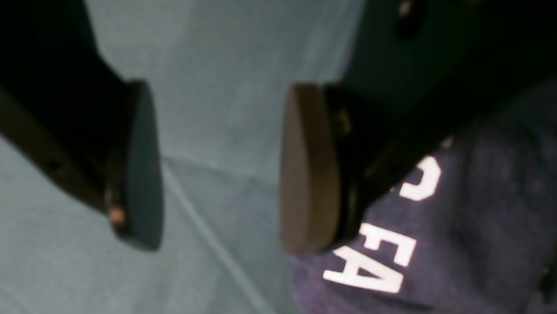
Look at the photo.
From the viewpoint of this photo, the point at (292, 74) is 235 mm away.
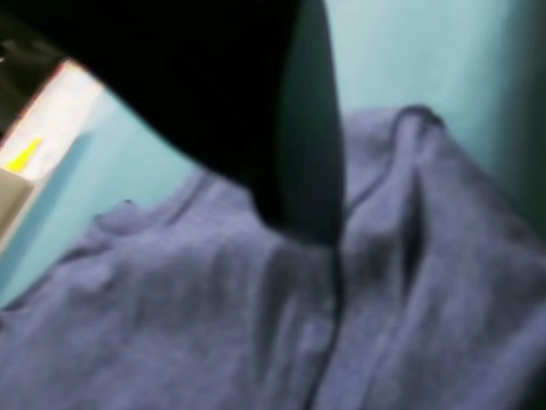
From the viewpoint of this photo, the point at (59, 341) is 379 mm away.
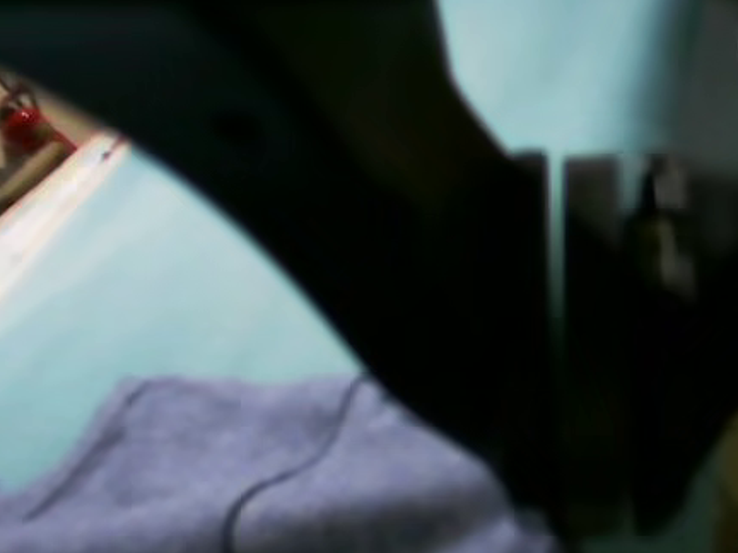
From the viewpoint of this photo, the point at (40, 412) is 449 mm away.
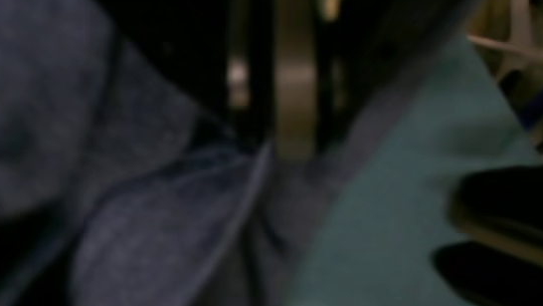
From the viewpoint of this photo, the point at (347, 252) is 291 mm away.
